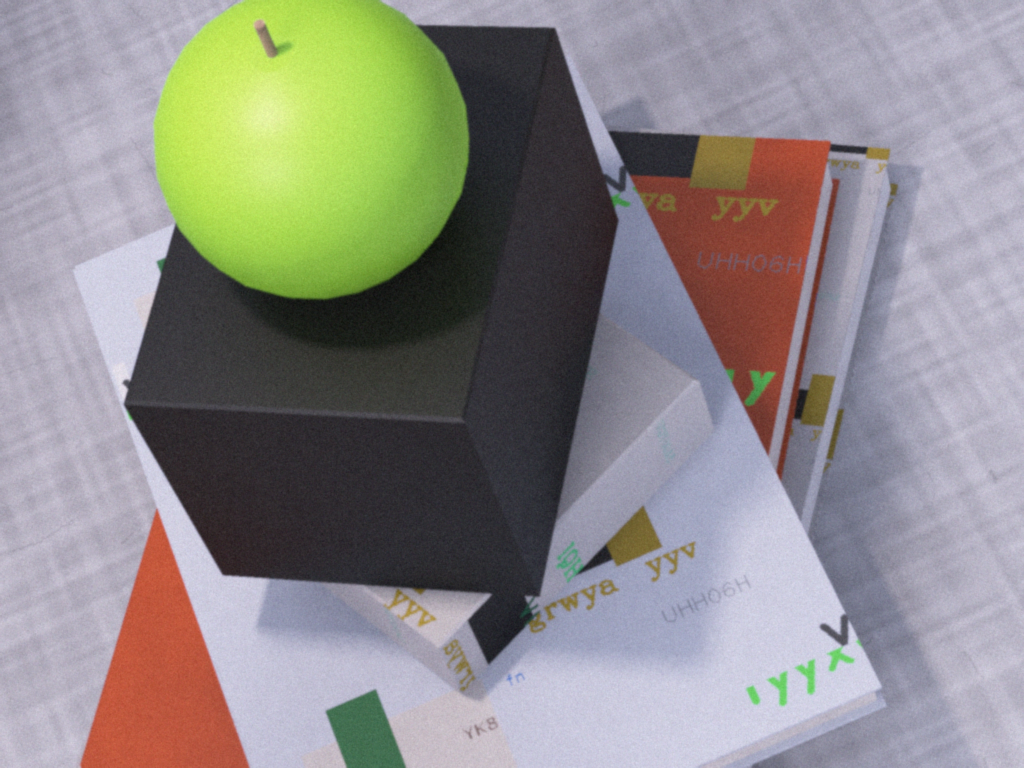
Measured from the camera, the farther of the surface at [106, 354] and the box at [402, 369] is the surface at [106, 354].
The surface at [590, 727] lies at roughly 81 cm from the camera.
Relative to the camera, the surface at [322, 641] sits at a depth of 84 cm.
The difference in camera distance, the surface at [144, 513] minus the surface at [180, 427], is 16 cm.
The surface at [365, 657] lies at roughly 84 cm from the camera.
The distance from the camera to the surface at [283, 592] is 85 cm.
